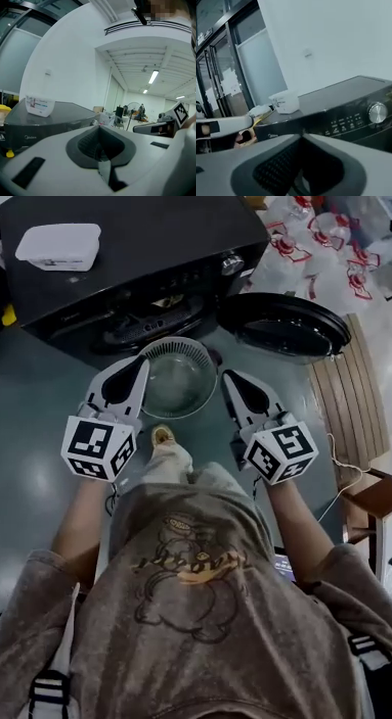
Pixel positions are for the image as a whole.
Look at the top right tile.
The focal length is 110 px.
What's the distance between the surface at (231,24) and the surface at (297,49)? 1708 mm
Which object lies further away from the lens, the surface at (241,113) or the machine at (353,110)? The surface at (241,113)
What's the distance from my viewpoint to the surface at (231,24)? 1793 mm
